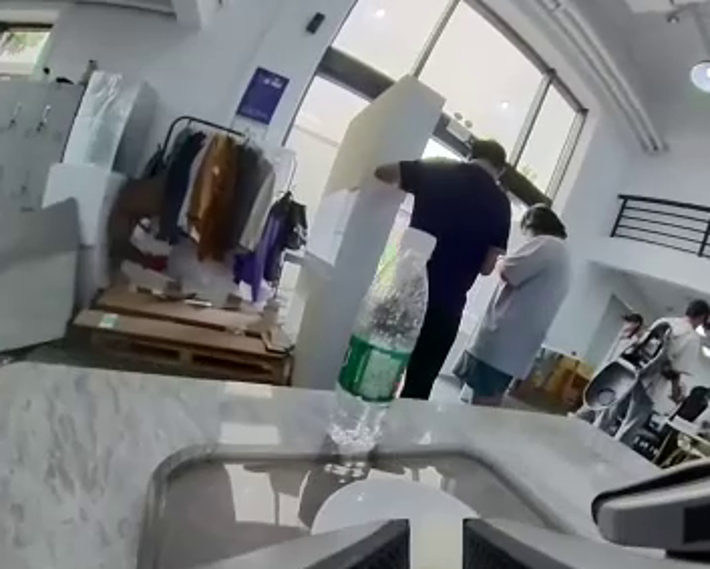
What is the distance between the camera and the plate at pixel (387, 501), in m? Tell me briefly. Close to 0.21 m.
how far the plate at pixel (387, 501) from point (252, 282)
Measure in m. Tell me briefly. Roughly 2.53 m in a straight line.
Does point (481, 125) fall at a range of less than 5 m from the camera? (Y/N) Y
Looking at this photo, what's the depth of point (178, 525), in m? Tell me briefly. That's 0.15 m.
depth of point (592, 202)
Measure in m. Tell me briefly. It's roughly 3.93 m from the lens.
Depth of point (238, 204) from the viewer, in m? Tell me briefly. The camera is 2.47 m from point (238, 204).
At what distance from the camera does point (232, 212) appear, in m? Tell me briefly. Looks like 2.47 m.
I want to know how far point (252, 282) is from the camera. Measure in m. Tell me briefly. 2.58 m, roughly.
